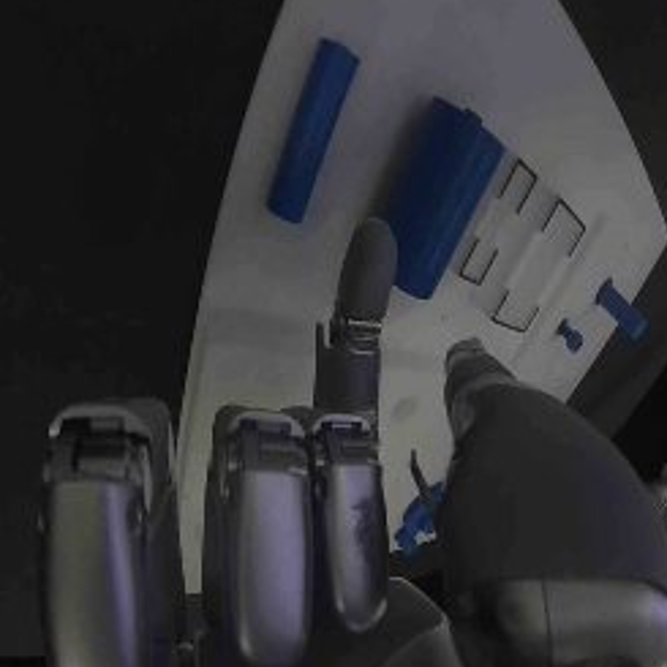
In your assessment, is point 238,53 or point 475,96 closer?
point 238,53

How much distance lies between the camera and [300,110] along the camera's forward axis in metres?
0.114

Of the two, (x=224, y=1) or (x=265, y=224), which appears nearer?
(x=224, y=1)

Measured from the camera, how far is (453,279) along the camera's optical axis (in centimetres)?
19.4

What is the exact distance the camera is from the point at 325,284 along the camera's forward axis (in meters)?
0.165

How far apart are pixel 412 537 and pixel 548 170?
0.286m

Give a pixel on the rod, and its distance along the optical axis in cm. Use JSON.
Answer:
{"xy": [311, 129], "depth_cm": 11.4}

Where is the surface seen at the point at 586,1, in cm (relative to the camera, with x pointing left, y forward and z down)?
(-12.5, 13.3, -14.4)

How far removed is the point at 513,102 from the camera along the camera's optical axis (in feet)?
0.491

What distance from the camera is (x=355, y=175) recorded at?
0.144 m

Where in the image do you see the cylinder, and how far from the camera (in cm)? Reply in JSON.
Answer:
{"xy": [434, 191], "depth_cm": 12.8}

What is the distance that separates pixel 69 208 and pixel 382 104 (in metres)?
0.119

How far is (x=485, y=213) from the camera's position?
164mm

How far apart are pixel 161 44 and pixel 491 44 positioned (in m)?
0.129

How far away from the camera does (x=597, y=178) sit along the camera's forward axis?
0.639 ft

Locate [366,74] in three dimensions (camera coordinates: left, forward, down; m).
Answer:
(-0.010, 0.125, -0.077)

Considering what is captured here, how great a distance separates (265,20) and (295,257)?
75mm

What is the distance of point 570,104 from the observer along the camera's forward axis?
161mm
